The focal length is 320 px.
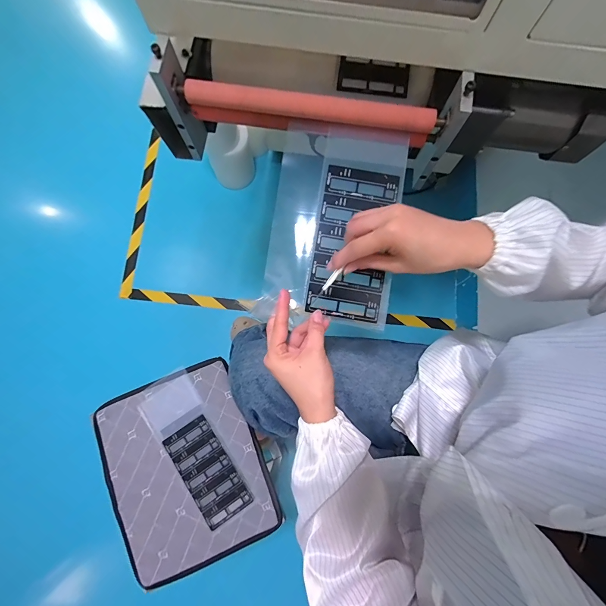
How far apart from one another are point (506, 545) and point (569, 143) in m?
0.486

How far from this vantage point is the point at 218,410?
601 millimetres

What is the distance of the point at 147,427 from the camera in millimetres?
596

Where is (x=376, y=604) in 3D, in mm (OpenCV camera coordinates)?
(68, 280, 295)

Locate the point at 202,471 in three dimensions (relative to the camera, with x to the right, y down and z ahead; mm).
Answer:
(-182, 306, 578)

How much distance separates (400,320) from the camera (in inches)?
42.72

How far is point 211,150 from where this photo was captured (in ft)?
3.560

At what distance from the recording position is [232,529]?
56.6 centimetres

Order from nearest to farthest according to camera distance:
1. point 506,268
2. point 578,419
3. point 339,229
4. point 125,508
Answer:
1. point 578,419
2. point 506,268
3. point 339,229
4. point 125,508

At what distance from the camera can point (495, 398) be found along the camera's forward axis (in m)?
0.287

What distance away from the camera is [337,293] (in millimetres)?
378

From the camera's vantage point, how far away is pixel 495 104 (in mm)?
399

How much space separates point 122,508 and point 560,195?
1.032m

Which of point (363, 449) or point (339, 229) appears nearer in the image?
point (363, 449)

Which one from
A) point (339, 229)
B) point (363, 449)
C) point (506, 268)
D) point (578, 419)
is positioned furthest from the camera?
point (339, 229)

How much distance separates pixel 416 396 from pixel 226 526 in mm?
416

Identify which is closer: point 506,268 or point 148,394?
point 506,268

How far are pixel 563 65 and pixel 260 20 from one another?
0.312m

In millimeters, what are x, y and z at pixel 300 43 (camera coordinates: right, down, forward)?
(-3, -282, 347)

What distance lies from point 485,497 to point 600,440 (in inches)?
3.13

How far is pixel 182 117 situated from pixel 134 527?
664mm

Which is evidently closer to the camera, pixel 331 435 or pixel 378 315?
pixel 331 435

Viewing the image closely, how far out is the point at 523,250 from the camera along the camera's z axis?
0.285m
